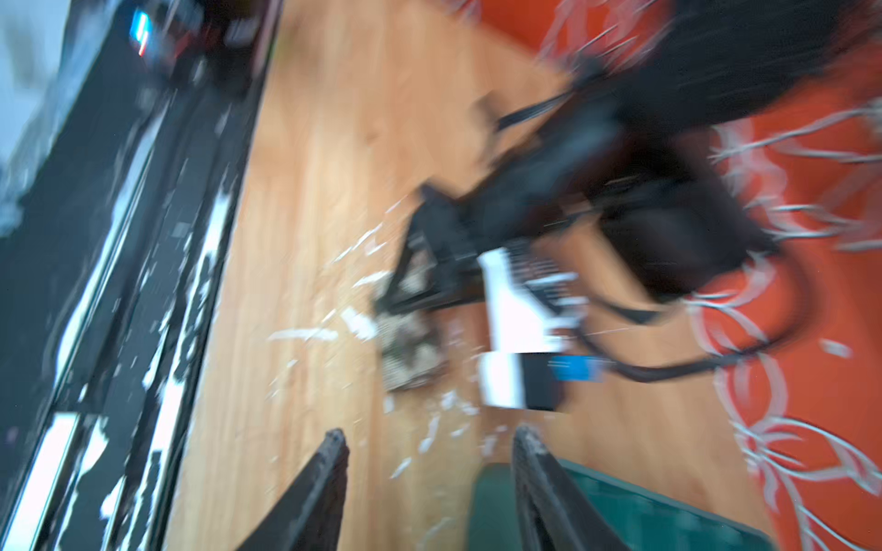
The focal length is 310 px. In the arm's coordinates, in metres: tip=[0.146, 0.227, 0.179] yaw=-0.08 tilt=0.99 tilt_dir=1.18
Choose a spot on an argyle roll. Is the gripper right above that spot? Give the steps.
Argyle roll: at (410, 348)
Where the gripper would land: (332, 433)
Offset right in the image ~ 0.046 m
Offset up in the image ~ 0.056 m
Image right, in the arm's axes = (cos(yaw), sin(yaw)) = (cos(-0.08), sin(-0.08)) = (0.997, -0.080)
Image up, in the arm's axes = (-sin(yaw), cos(yaw)) = (0.080, 0.997)
Move = offset right * image right + offset up * image up = 0.046 * (0.997, -0.080) + 0.056 * (0.080, 0.997) = (0.050, 0.052) m
New position = tip + move = (0.146, 0.227) + (0.050, 0.052) = (0.196, 0.279) m
Length of the move = sqrt(0.050**2 + 0.052**2) = 0.072 m
Lined up (within 0.02 m)? 0.072 >= 0.02, so no
